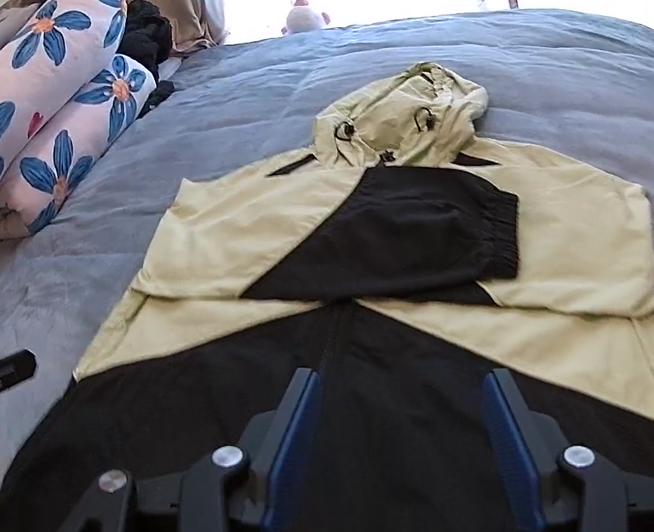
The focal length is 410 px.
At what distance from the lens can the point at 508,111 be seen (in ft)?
1.766

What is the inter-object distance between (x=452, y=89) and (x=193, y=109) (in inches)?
23.07

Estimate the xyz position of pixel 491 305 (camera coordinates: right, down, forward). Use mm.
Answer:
(130, 32, 302)

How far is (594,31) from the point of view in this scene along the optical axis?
729 mm

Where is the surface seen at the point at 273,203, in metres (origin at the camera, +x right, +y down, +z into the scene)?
(-0.064, -0.072, 0.469)

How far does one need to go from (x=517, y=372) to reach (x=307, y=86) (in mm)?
718

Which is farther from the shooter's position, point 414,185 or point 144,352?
point 414,185

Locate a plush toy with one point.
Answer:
[305,14]

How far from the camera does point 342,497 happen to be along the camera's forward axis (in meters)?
0.218

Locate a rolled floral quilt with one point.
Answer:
[36, 114]

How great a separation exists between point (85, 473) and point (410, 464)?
0.266 meters

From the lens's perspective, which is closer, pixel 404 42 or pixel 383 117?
pixel 383 117

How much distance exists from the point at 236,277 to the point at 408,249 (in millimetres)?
173

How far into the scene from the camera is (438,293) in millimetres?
326

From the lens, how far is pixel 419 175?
1.422 ft

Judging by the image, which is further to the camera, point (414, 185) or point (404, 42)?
point (404, 42)

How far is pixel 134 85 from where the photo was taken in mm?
939

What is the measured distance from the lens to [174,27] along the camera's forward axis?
1285 mm

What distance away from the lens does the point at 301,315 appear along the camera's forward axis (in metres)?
0.350
